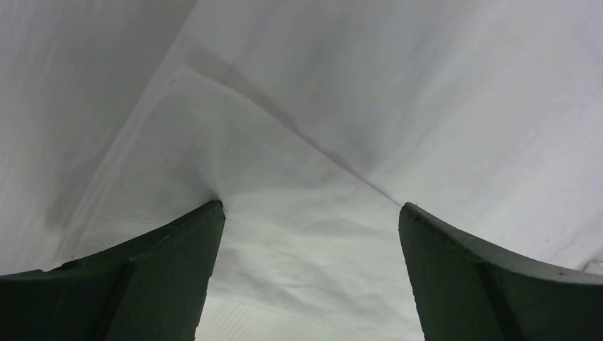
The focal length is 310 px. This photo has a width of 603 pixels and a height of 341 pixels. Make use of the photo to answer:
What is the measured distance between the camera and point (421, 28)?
0.416ft

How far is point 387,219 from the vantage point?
7.41 inches

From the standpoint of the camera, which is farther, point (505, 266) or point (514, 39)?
point (514, 39)

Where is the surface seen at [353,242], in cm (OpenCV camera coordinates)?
(2.9, 4.5, 19.2)

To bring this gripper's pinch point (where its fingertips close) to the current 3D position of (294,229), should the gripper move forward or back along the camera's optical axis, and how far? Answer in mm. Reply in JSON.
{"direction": "forward", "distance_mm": 22}

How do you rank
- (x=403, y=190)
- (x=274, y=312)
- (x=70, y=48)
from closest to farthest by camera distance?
1. (x=70, y=48)
2. (x=403, y=190)
3. (x=274, y=312)

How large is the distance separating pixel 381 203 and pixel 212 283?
0.359ft

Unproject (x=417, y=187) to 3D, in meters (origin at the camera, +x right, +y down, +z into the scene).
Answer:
(0.065, 0.010, 0.179)

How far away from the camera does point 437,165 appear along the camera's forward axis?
174 millimetres

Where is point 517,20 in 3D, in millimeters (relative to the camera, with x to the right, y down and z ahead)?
(95, -68, 136)

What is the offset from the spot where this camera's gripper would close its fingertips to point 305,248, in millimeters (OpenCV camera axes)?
(-1, 27, 34)

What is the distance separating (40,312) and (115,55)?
0.275ft

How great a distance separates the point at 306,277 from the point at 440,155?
11.1cm

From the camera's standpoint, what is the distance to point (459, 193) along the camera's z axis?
0.193 m

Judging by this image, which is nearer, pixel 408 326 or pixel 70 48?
pixel 70 48

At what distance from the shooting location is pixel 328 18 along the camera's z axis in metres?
0.115

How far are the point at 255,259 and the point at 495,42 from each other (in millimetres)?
165

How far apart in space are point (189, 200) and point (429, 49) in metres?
0.128

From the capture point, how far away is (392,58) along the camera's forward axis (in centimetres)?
13.1

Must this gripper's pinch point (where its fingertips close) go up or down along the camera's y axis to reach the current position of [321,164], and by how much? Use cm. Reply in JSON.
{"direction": "up", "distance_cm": 2.2}

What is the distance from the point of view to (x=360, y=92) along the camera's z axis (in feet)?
0.446

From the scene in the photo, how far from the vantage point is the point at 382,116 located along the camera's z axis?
5.75 inches

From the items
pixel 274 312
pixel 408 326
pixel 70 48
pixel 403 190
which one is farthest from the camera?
pixel 408 326

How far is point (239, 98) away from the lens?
0.123 metres

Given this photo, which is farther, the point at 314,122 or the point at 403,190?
the point at 403,190

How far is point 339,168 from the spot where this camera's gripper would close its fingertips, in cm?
2.7

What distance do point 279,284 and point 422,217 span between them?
0.369ft
